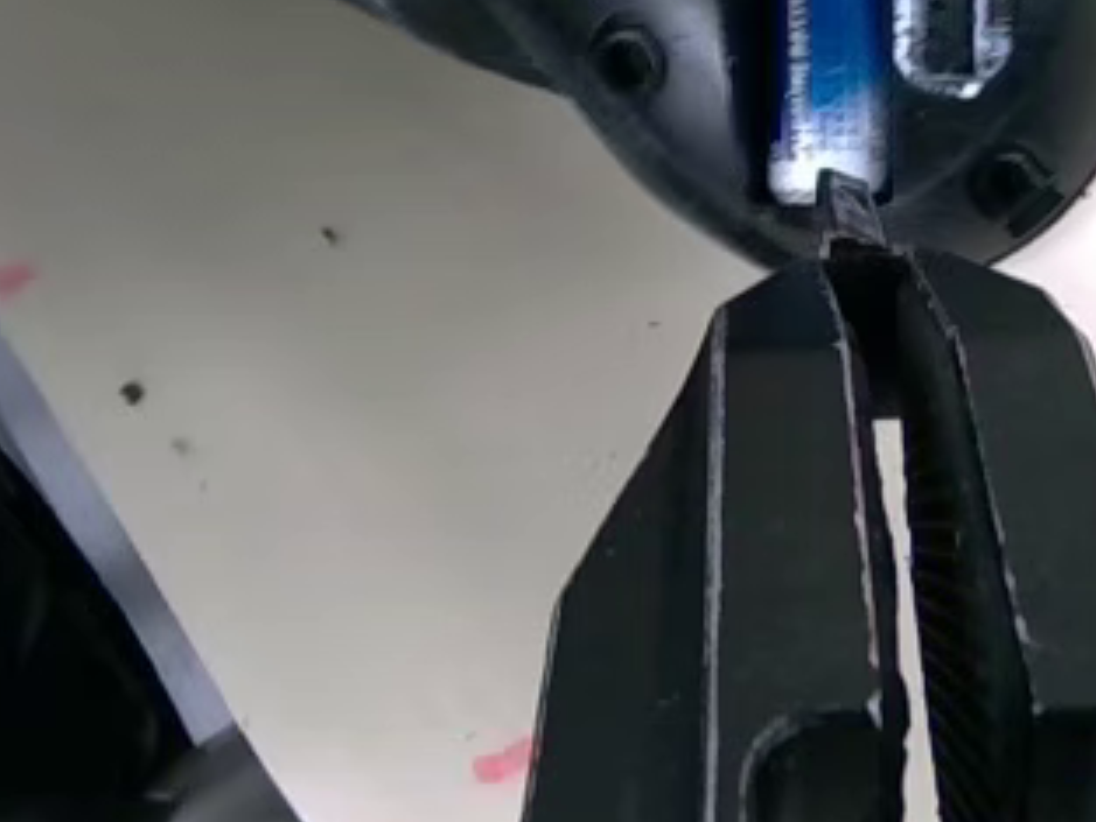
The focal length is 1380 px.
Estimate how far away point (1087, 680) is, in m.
0.060
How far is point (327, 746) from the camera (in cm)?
18.2
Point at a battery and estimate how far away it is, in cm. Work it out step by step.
Pixel: (835, 68)
Edges: (779, 40), (884, 40)
Size in the image = 884 - 779 = 105 px
True size: about 1.0 cm
Distance = focal length * true size / size in the image = 1380 * 1.0 / 105 = 13.1 cm
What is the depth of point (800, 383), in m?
0.077
